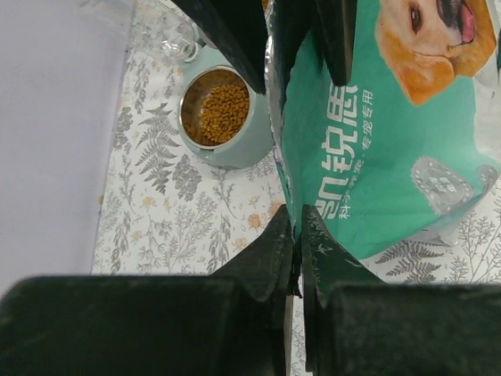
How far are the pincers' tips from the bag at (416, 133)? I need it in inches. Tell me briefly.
Measured at the fingertips, my distance to the bag at (416, 133) is 3.7 in.

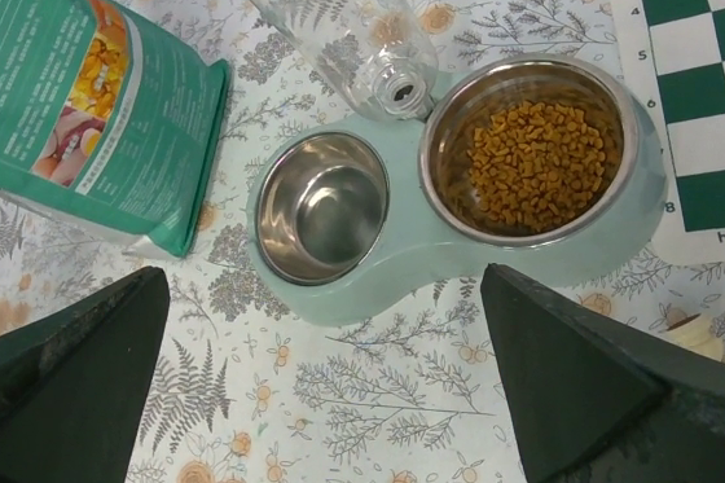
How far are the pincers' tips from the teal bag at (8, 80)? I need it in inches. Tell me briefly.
Measured at the fingertips, my distance to the teal bag at (8, 80) is 14.0 in.

